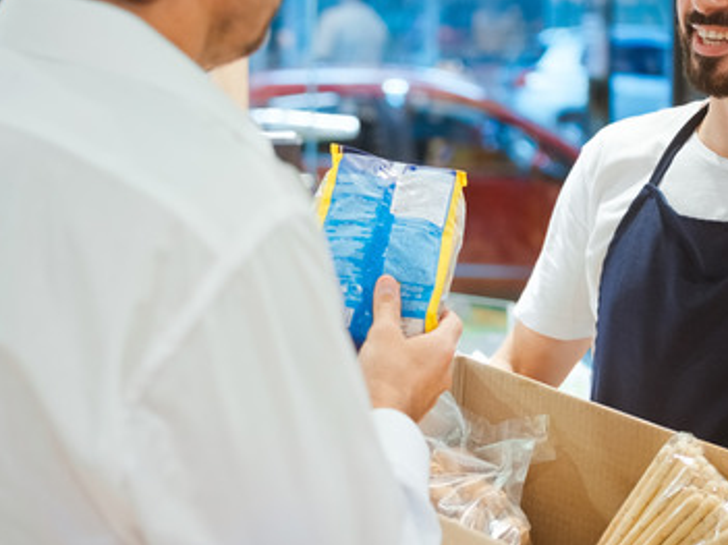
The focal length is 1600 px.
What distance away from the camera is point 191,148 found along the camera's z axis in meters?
1.00

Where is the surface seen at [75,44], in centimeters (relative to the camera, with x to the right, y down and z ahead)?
(-19, -15, 106)

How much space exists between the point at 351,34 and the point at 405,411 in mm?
5604

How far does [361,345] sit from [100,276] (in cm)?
44

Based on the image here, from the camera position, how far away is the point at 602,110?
6.53m

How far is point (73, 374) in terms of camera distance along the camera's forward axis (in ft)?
3.17

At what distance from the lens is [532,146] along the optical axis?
22.3 ft

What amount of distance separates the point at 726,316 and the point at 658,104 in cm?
459

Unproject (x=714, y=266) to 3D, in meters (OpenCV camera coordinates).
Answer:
(0.43, -0.01, 1.95)

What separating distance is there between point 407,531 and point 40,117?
37cm

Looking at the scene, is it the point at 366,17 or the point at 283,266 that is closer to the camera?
the point at 283,266

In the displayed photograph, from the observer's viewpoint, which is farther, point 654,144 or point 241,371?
point 654,144

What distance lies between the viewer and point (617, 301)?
202 centimetres

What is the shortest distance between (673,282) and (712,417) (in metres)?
0.17

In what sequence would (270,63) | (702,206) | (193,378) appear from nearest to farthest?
(193,378), (702,206), (270,63)

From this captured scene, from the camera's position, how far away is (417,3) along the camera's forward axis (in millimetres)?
6769

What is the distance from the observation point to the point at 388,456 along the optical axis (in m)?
1.14

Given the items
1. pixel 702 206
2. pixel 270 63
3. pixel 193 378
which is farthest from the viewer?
pixel 270 63

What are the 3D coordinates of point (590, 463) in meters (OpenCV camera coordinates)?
(0.23, 0.20, 1.64)

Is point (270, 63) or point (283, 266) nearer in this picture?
point (283, 266)

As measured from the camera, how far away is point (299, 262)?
98cm

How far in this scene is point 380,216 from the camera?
1391 mm

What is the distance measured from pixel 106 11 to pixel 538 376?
4.24ft
